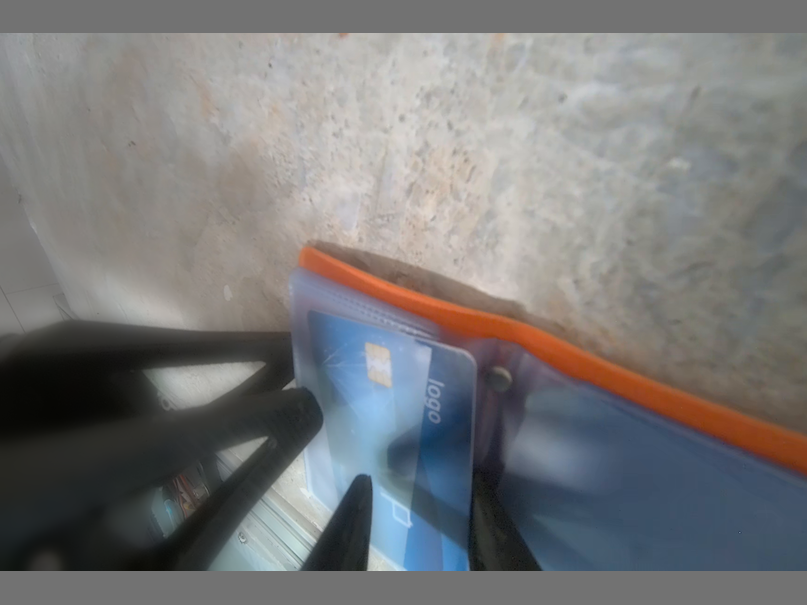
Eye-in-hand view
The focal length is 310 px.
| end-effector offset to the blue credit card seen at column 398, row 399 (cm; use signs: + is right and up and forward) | [+0, +3, +1] |
